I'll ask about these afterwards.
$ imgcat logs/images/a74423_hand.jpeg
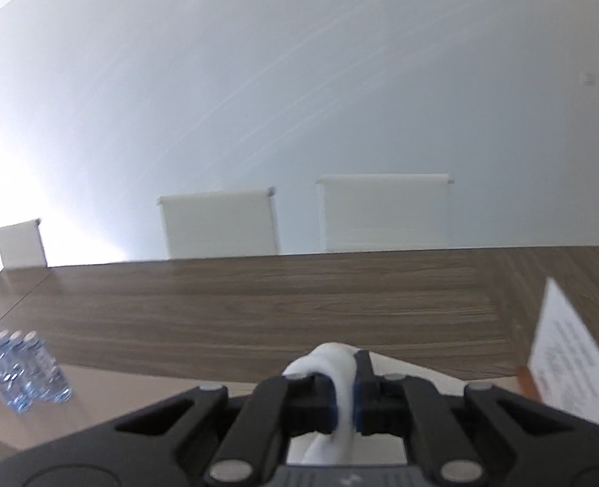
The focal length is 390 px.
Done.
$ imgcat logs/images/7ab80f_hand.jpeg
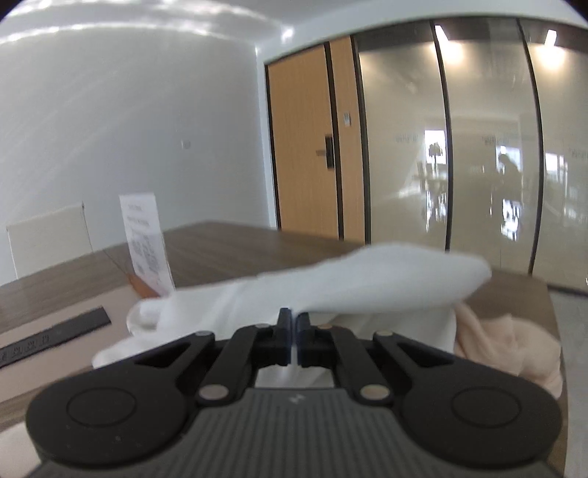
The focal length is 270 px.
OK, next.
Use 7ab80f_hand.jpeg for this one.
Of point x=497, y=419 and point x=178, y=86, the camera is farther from point x=178, y=86.
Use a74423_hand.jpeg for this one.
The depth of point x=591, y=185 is 1.89 m.
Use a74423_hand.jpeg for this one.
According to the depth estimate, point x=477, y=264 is 1.05 m from the camera.
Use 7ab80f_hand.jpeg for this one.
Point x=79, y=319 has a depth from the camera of 0.50 m.
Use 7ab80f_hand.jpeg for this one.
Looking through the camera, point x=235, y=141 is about 2.81 m away.
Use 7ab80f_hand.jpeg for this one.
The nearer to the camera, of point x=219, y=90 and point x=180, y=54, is point x=180, y=54.
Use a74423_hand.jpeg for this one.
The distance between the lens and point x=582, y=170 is 1.87 m.
